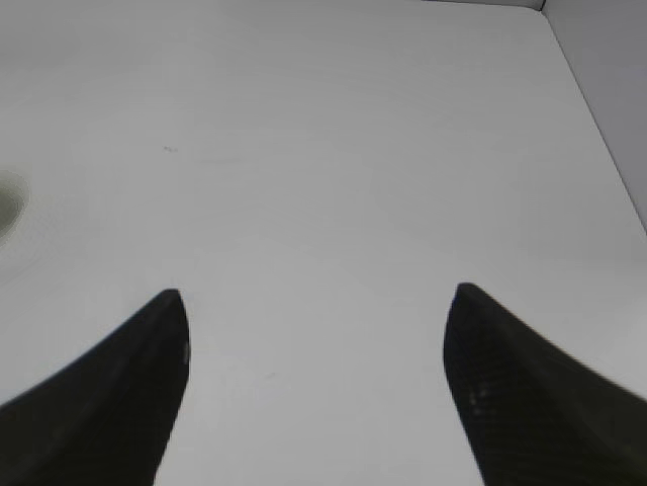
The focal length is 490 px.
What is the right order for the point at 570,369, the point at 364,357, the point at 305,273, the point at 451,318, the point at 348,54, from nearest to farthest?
the point at 570,369
the point at 451,318
the point at 364,357
the point at 305,273
the point at 348,54

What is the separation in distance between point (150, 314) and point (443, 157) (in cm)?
38.5

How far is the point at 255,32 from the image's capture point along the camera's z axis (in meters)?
0.549

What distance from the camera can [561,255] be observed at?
15.45 inches

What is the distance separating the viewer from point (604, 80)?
0.483m

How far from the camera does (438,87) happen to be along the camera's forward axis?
510 millimetres

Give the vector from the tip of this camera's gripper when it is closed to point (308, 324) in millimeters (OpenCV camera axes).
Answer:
(-11, 44, 224)

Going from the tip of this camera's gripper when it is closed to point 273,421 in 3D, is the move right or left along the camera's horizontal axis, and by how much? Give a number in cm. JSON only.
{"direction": "left", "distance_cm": 3.1}

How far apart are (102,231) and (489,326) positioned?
0.348 m

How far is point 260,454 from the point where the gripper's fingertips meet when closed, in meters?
0.208

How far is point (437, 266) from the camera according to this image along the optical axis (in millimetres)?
379

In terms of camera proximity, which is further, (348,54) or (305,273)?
(348,54)

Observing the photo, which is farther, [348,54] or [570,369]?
[348,54]

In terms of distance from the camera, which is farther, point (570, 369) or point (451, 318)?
point (451, 318)

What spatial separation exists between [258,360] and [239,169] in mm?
172

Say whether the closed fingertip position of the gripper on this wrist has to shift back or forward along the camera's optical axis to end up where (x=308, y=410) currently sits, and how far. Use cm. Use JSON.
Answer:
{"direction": "forward", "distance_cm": 18.9}

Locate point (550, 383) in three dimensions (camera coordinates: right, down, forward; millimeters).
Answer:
(36, 25, 79)

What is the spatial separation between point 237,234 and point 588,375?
324 millimetres

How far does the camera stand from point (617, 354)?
0.345 meters

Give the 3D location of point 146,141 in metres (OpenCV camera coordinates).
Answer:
(-0.159, -0.074, 0.440)

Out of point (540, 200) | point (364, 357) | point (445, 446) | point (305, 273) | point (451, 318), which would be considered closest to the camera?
point (451, 318)

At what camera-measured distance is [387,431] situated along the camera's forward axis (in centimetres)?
30.5

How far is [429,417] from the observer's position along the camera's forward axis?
312mm

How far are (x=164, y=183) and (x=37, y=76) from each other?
0.195 meters

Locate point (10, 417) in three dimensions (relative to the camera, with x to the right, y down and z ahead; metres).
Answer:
(-0.043, 0.026, 0.068)

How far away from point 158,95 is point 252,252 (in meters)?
0.205

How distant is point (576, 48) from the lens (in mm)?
534
